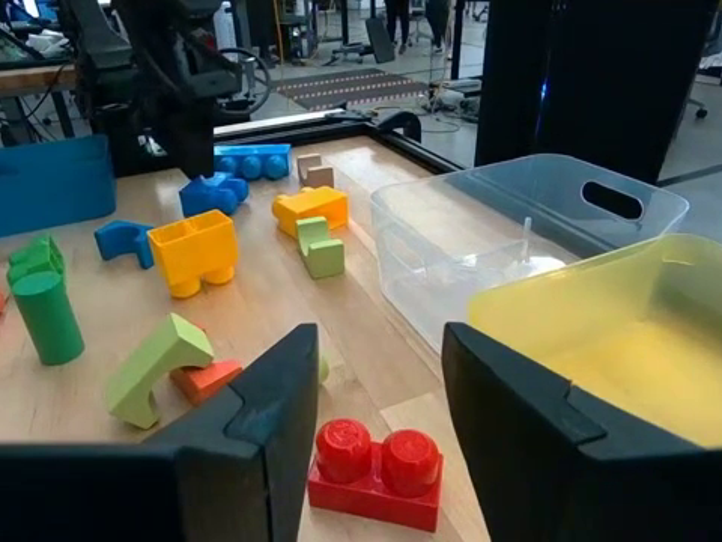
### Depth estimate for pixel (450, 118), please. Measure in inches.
136.2 inches

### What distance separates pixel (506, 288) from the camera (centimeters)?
29.7 centimeters

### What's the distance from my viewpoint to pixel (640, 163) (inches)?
87.7 inches

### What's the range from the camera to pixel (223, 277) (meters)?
0.407 meters

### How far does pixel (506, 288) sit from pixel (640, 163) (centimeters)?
229.8 centimeters

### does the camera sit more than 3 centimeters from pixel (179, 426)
yep

